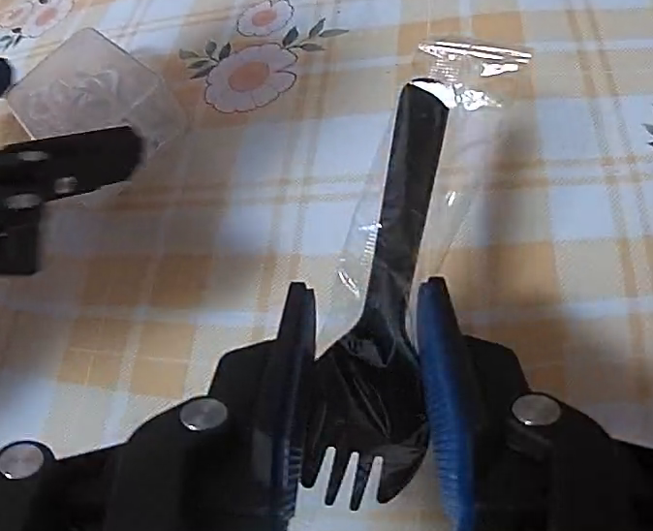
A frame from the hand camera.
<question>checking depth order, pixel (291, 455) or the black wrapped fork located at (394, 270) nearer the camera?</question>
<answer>Pixel (291, 455)</answer>
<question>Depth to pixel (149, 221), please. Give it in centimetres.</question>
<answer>20.6 centimetres</answer>
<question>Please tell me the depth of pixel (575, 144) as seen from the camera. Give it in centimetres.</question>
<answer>17.6 centimetres</answer>
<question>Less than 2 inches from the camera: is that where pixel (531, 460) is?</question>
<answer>No</answer>
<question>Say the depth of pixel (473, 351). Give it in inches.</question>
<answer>3.8 inches</answer>
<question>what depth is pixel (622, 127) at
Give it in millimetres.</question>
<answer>174 millimetres</answer>
